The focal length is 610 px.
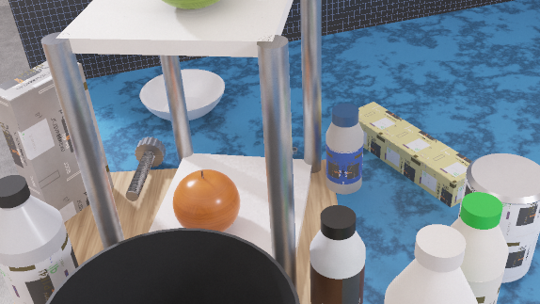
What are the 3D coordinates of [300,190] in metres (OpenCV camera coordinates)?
(0.036, 0.045, 0.721)

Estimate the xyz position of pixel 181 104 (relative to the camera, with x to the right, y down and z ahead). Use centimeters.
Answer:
(-10.9, -5.7, 74.3)

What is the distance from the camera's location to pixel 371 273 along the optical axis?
0.63 meters

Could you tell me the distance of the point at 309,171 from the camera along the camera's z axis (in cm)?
75.0

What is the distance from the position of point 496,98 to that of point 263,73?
0.56 meters

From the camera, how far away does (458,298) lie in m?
0.40

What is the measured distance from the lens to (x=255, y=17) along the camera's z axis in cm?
46.6

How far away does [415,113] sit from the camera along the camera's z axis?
2.844 feet

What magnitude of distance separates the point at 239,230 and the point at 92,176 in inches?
7.95

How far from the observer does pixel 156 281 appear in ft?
1.82

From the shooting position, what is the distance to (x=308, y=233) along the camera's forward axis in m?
0.68

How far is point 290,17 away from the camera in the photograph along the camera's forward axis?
1.08 meters

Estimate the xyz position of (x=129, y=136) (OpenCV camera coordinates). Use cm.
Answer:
(-20.0, -2.3, 86.0)

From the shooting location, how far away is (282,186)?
0.49m
